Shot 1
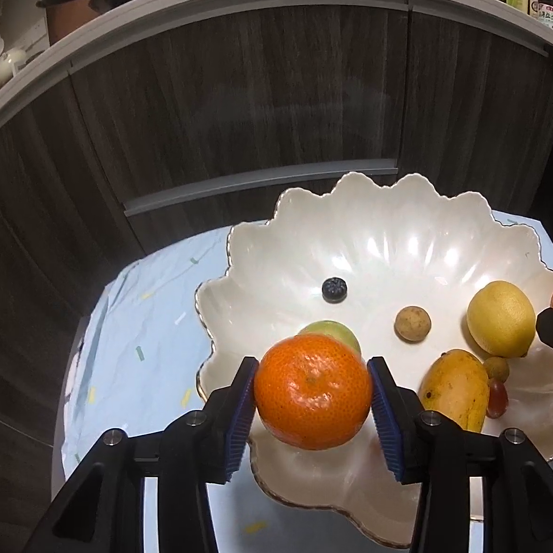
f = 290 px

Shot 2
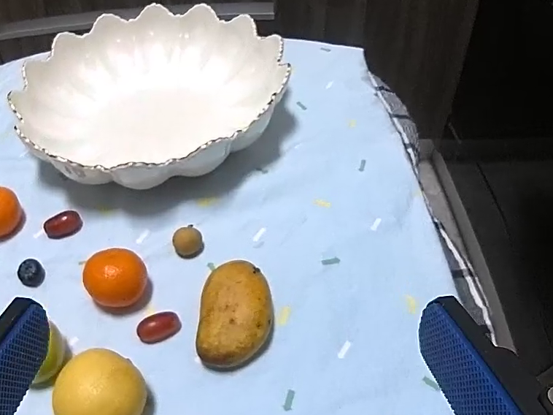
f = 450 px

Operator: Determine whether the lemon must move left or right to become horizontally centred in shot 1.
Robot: Left.
